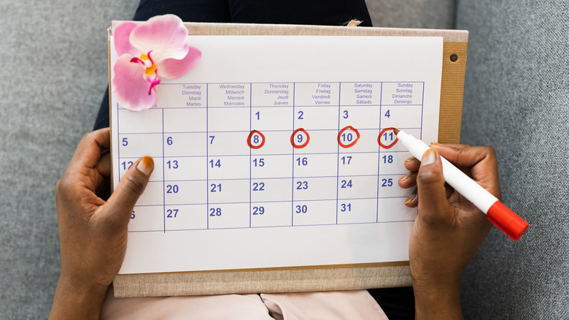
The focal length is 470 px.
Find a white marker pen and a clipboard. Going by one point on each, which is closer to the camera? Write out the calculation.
White marker pen: pixel (470, 190), depth ≈ 37.3 cm
Clipboard: pixel (311, 273), depth ≈ 43.1 cm
Compare the depths: 37.3 < 43.1
Closer to the camera: white marker pen
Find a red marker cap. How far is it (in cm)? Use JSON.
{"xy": [507, 221], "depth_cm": 35.4}
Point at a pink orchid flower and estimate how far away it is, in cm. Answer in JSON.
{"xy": [149, 58], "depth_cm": 38.2}
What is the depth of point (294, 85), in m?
0.41
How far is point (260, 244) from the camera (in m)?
0.42
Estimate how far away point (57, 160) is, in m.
0.58
